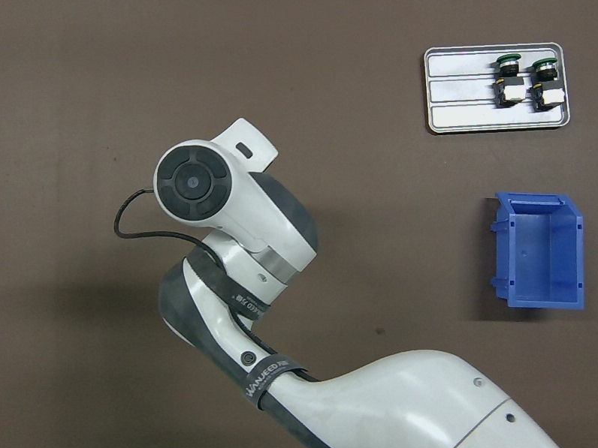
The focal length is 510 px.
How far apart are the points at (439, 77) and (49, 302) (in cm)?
74.7
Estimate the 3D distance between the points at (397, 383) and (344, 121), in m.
0.560
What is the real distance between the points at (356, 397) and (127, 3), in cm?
77.1
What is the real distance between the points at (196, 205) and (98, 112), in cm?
51.1
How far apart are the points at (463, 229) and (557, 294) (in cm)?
17.5
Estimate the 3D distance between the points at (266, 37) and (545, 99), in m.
0.477
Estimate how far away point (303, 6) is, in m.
0.884
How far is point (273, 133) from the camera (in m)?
0.867
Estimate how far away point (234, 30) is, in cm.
88.1
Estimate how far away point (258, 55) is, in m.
0.879
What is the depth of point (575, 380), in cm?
83.5
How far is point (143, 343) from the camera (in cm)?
83.7
